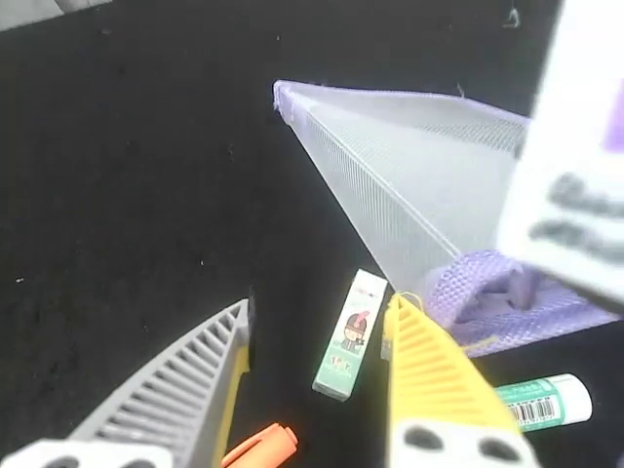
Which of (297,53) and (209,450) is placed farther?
(297,53)

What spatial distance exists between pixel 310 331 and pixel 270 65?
0.207 m

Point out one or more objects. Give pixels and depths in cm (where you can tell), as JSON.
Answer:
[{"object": "small green-and-white box", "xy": [351, 336], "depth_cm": 20.9}, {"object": "purple mesh pouch", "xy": [409, 166]}, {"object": "orange marker", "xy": [257, 448], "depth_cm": 19.0}]

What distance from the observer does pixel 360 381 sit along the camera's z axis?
0.210m

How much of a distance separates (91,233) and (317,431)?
0.165 m

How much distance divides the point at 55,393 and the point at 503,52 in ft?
1.208

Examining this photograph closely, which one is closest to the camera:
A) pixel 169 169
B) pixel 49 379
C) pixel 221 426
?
pixel 221 426

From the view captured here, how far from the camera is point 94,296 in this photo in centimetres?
23.4

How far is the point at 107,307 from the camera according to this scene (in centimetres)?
23.1

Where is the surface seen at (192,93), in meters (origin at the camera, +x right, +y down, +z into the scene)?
(-0.078, -0.096, 0.318)

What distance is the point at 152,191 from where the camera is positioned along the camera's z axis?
272 millimetres

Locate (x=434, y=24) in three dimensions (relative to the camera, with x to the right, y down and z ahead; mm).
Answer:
(107, -163, 359)

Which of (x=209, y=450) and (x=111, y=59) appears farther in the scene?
(x=111, y=59)

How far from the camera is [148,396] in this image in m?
0.087

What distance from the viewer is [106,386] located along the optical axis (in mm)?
210

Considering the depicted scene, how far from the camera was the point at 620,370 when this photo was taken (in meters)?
0.211

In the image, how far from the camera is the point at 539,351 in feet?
0.710

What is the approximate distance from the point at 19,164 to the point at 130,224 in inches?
3.63
